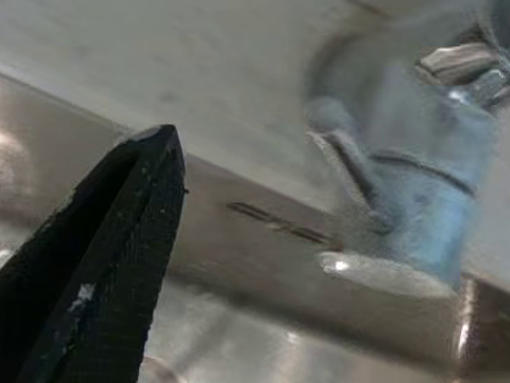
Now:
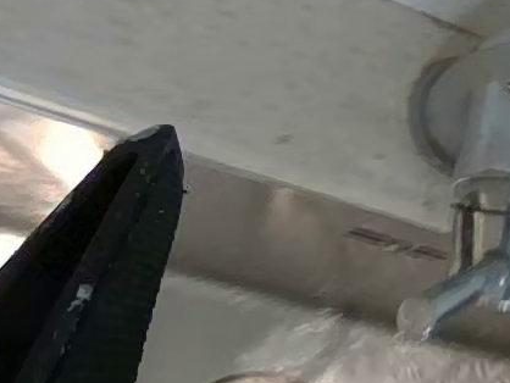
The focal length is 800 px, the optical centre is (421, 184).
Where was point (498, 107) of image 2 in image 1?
[401, 87]
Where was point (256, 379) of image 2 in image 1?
hidden
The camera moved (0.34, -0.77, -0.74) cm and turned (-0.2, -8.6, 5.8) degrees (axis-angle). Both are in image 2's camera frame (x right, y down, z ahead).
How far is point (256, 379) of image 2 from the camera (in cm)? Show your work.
Match in image 1: hidden, so can't triangulate
Depth by eye ≈ 49.8 cm
